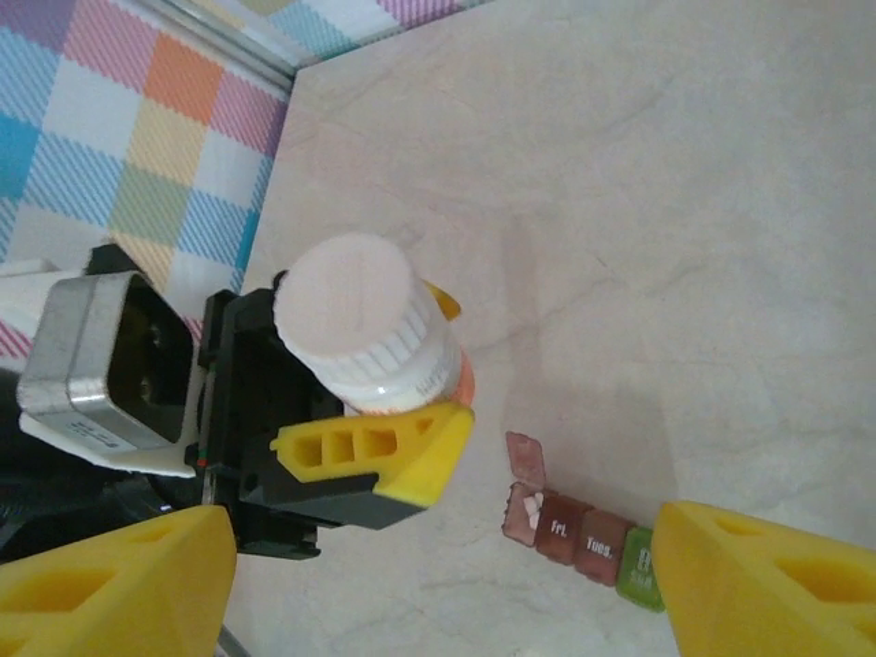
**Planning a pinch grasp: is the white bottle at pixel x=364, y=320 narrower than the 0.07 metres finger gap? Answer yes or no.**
yes

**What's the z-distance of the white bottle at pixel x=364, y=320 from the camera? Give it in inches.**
around 5.5 inches

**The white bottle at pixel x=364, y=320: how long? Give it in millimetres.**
around 57 millimetres

